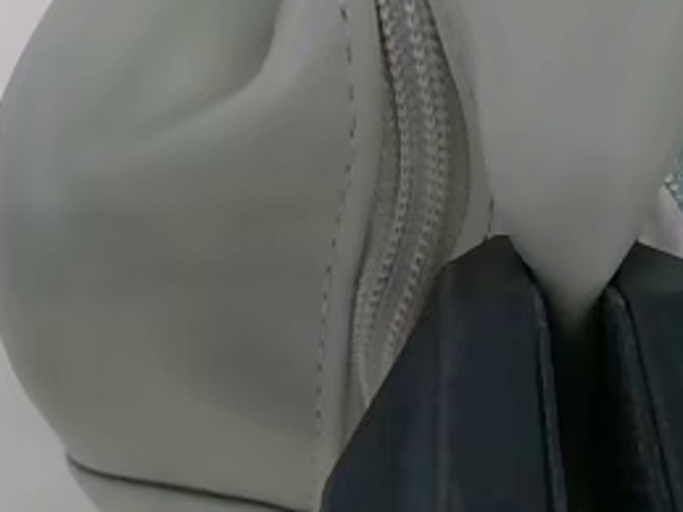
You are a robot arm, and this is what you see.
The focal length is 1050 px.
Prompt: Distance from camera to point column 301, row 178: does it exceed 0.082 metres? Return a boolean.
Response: true

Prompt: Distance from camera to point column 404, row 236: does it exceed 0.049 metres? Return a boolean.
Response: true

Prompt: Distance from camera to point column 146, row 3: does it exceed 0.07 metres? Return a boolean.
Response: true

